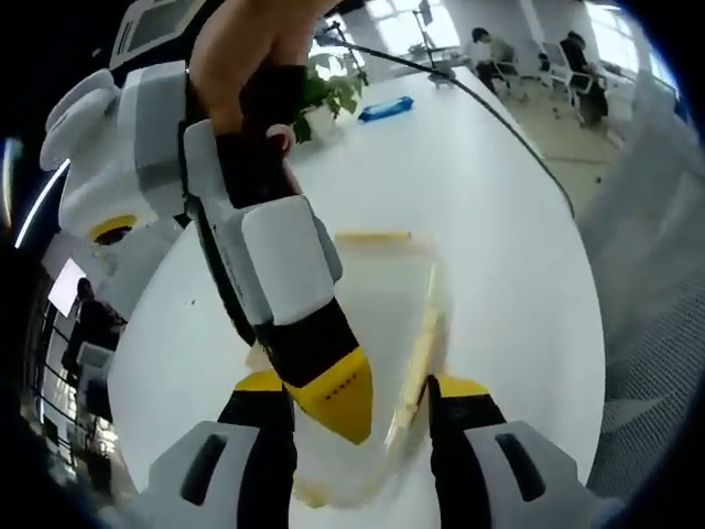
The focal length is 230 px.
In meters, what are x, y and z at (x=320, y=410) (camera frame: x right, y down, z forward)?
(-0.013, 0.048, 0.065)

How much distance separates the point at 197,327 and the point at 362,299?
0.302m

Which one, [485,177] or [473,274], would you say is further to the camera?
[485,177]

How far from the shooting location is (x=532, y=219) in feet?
0.670

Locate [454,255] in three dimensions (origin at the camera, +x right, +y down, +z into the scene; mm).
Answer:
(95, -10, 222)

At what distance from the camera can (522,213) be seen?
21.5 centimetres

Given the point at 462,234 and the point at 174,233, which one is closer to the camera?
the point at 462,234

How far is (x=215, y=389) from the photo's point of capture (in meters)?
0.225

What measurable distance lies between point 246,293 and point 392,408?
0.150m

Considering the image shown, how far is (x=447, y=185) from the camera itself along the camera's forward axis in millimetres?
294

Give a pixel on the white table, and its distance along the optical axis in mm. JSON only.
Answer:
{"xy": [496, 222], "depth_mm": 224}

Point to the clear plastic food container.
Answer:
(375, 331)

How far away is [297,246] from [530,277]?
0.203 meters

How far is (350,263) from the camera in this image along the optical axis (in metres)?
0.271

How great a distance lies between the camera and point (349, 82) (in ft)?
1.818

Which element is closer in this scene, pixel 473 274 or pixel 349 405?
pixel 349 405

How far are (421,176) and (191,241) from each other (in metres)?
0.734

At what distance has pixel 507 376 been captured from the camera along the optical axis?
0.438 feet

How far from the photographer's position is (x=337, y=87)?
21.42 inches

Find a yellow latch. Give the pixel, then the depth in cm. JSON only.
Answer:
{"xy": [416, 358], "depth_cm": 16.8}
